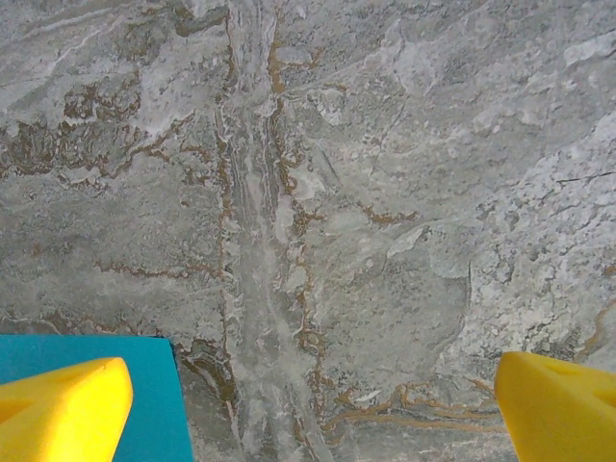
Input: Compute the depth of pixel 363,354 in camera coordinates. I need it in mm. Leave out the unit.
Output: 135
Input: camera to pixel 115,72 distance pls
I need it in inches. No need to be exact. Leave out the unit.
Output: 6
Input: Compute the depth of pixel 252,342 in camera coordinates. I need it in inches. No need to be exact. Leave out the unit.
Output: 6
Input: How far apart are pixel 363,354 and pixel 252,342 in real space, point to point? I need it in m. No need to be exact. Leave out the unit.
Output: 0.05
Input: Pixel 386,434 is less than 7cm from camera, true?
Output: no
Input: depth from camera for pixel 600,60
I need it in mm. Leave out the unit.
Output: 99
